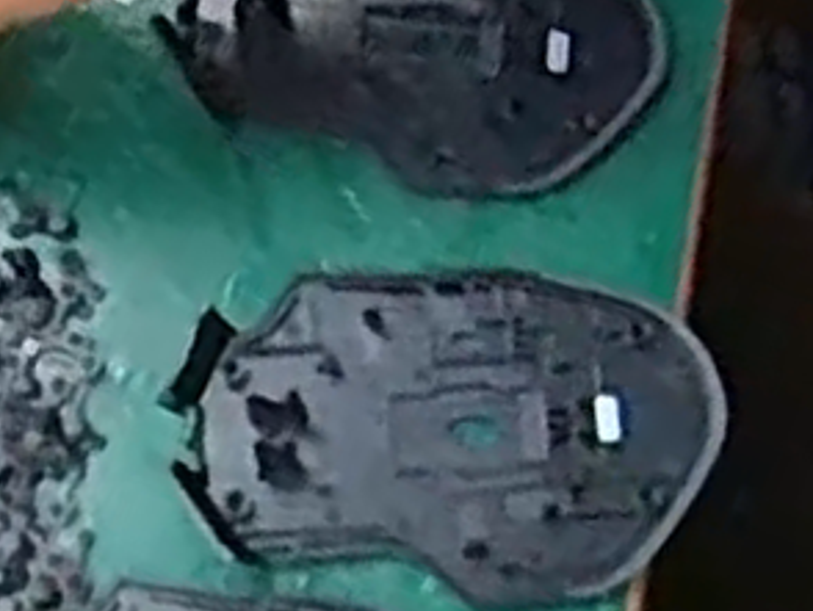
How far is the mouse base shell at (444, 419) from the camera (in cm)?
40.0
